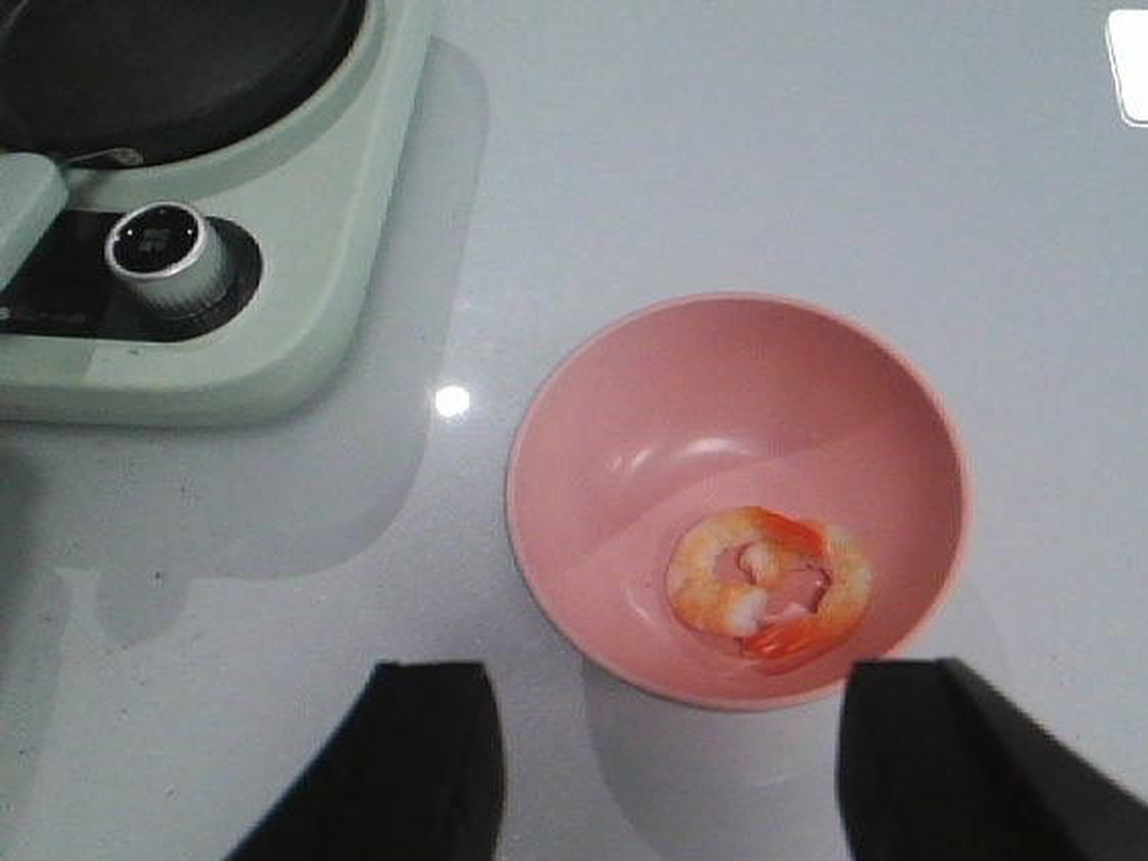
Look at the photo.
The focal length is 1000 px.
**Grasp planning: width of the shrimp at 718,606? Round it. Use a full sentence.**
A gripper closing on the shrimp at 718,606 needs an opening of about 3cm.

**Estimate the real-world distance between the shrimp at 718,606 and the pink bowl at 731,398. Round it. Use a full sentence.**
The real-world distance between the shrimp at 718,606 and the pink bowl at 731,398 is approximately 7cm.

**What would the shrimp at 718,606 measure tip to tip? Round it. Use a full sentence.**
Tip to tip, the shrimp at 718,606 measures about 5cm.

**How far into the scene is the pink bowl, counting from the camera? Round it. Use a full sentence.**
In camera coordinates, the pink bowl has a depth of 34cm.

